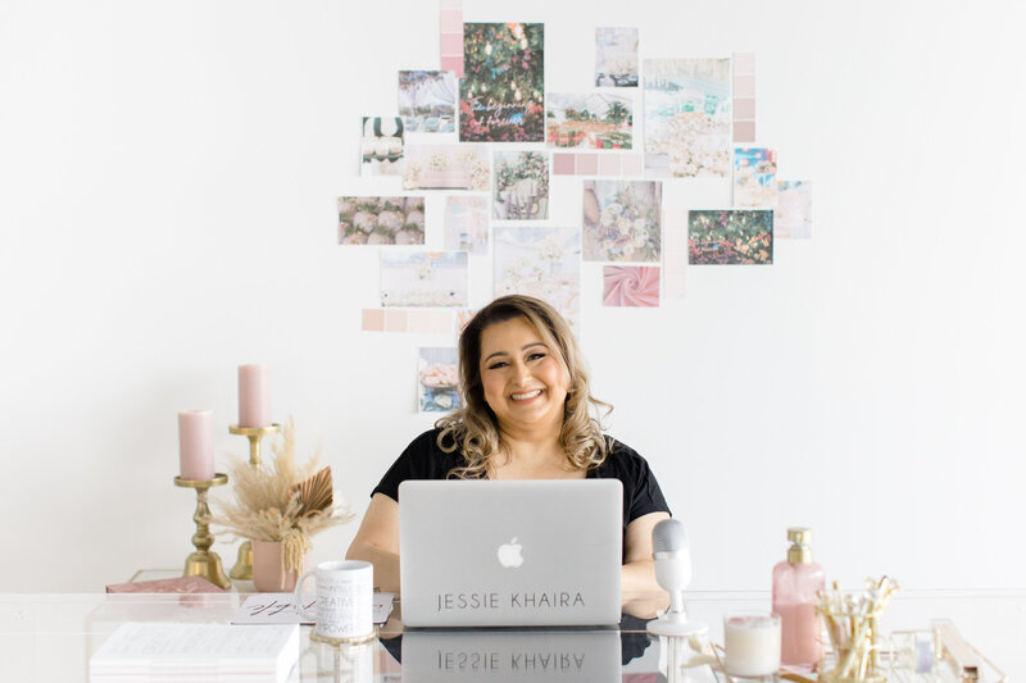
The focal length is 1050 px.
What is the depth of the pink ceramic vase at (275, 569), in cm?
249.0
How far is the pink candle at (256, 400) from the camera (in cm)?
269.5
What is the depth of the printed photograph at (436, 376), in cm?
285.2
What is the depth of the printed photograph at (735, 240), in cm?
284.0
